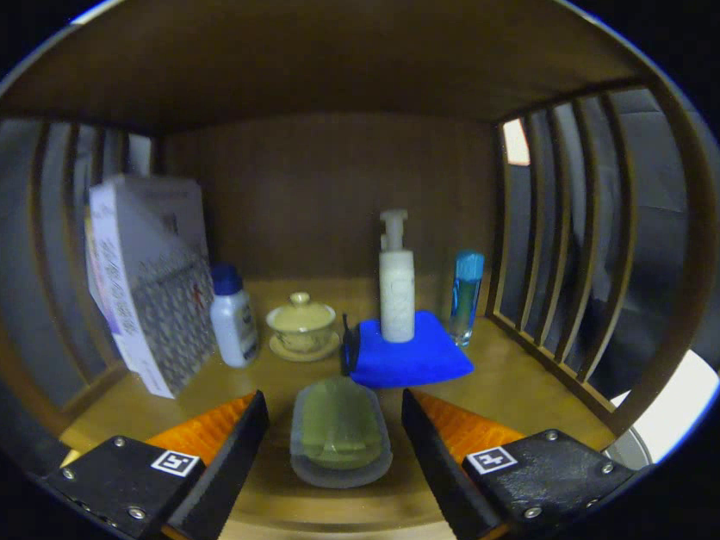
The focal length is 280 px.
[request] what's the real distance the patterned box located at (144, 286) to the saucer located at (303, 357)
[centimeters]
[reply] 19.2 centimeters
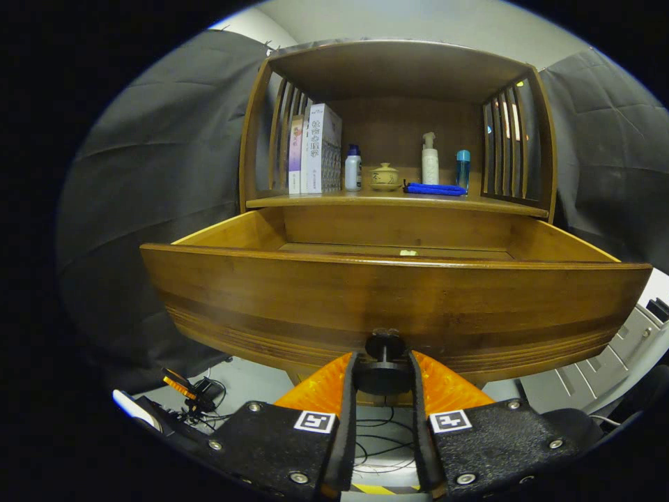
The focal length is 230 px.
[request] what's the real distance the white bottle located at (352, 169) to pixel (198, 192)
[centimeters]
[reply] 68.5 centimeters
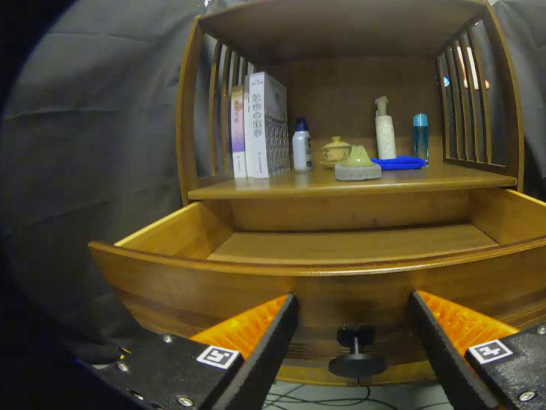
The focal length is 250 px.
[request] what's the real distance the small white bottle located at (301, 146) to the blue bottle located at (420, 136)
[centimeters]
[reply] 27.8 centimeters
